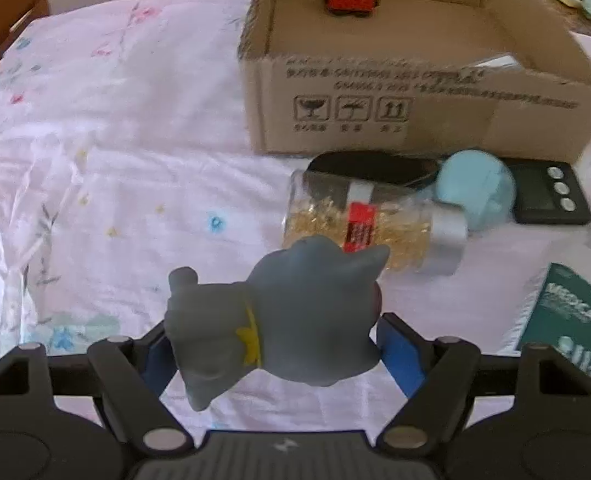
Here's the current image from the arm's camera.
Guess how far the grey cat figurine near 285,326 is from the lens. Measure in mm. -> 125
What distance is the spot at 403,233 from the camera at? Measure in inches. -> 7.4
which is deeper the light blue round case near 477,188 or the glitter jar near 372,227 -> light blue round case
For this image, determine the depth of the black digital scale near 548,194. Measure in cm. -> 24.2
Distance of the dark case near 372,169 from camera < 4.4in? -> no
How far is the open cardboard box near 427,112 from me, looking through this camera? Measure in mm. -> 225
